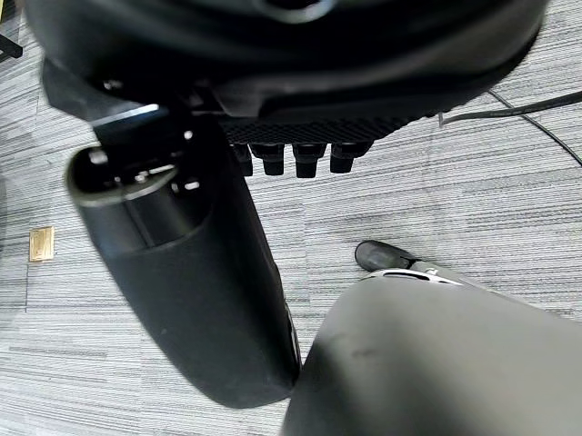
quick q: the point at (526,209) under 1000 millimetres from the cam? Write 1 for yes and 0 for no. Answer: 1
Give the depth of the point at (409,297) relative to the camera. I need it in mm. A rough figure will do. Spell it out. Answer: One hundred thirty millimetres
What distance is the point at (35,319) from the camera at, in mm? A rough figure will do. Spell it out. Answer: Nine hundred twenty-eight millimetres
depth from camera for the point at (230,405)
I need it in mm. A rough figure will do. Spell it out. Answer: Eighty-eight millimetres
